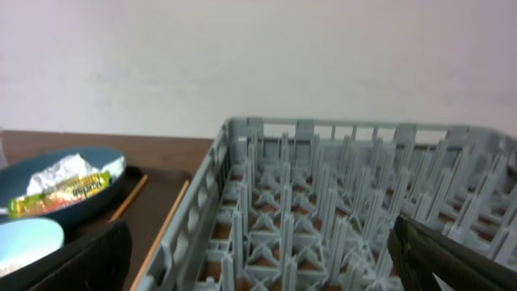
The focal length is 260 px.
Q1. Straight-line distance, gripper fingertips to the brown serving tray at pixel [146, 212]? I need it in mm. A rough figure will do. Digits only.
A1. 353

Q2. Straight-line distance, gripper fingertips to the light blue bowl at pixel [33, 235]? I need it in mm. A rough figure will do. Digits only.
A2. 348

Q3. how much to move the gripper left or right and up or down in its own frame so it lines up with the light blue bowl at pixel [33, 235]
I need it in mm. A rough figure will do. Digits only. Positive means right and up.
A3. (-266, -156)

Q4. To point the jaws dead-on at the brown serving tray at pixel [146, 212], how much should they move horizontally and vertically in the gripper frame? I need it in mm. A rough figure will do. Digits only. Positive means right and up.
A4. (-169, -189)

